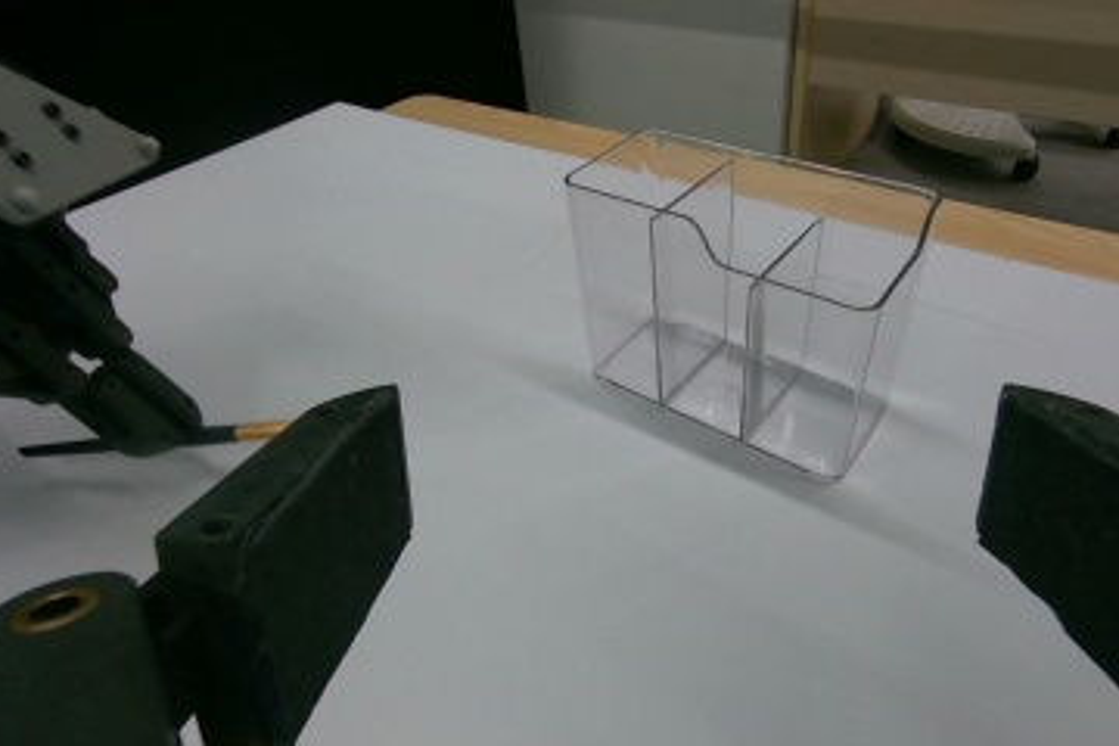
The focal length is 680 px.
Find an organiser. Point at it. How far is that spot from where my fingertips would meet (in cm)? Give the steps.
Where the fingertips would meet: at (686, 411), depth ≈ 11.2 cm
Organiser: at (744, 293), depth ≈ 23.4 cm
Forward = object depth − fingertip depth = 23.4 − 11.2 = 12.2 cm
Right of the fingertips ≈ 3.0 cm
Down from the fingertips ≈ -3.4 cm
Distance = √(forward² + right² + down²) = √(12.2² + 3.0² + (-3.4)²) = 13.0 cm
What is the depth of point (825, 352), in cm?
22.9
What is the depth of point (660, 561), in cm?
24.6
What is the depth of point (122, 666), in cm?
5.1
